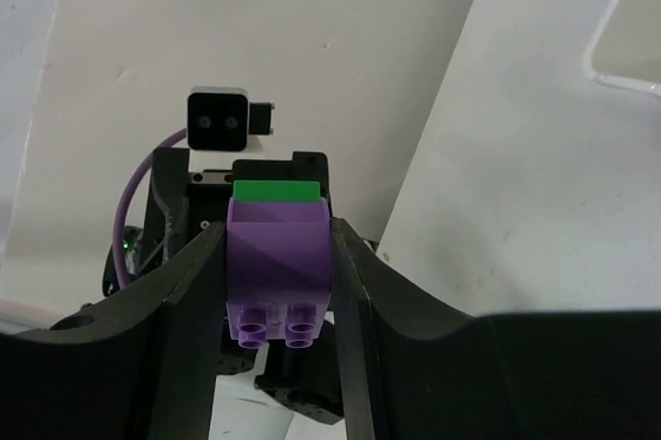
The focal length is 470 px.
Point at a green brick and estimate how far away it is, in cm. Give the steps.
Pixel: (246, 191)
Opposite edges: (234, 191), (319, 191)
Span in the image = 319 − 234 = 85 px
Actual span ≈ 2.8 cm
Distance = focal length × actual span / span in the image = 470 × 2.8 / 85 = 15.5 cm
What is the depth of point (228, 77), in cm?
69.9
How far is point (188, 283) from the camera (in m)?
0.092
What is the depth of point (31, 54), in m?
0.666
